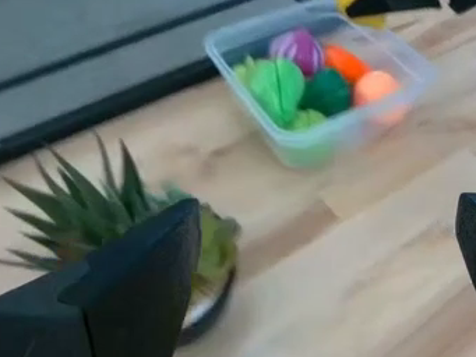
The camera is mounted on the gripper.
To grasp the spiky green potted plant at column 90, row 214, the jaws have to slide left.
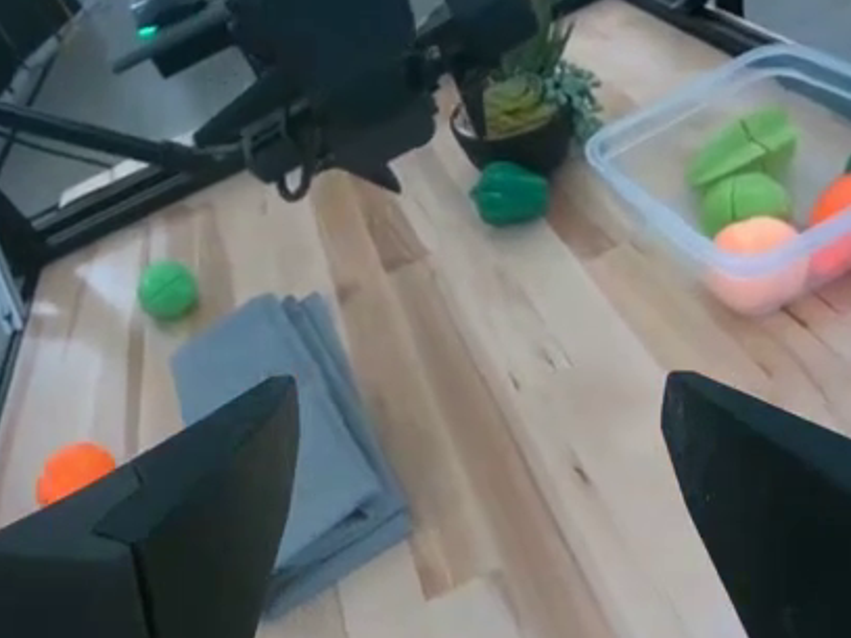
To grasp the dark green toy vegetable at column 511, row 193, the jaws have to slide right.
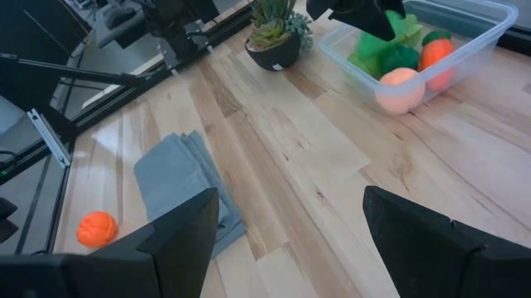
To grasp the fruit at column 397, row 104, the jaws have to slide right.
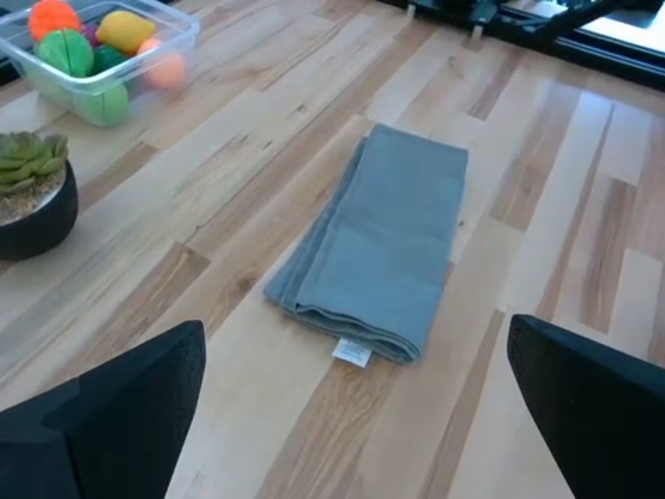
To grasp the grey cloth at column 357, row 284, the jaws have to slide right.
